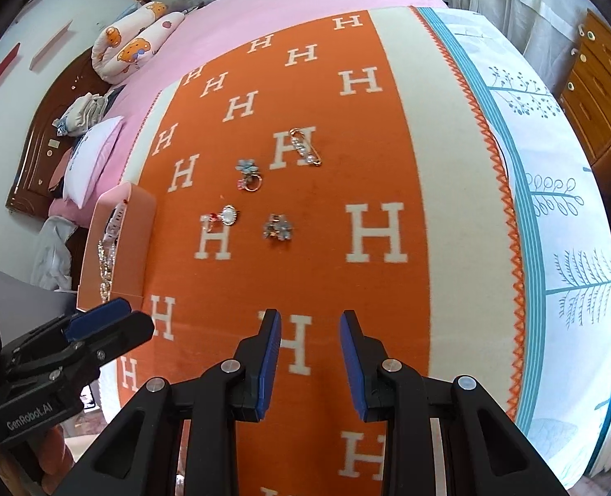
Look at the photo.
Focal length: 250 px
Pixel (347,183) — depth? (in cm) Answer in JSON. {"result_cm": 19.7}
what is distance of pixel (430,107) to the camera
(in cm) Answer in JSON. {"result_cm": 18.7}
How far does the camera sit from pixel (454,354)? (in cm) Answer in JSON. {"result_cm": 13.8}
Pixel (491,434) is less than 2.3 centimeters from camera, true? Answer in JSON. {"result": false}
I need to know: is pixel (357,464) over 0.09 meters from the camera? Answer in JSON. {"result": true}
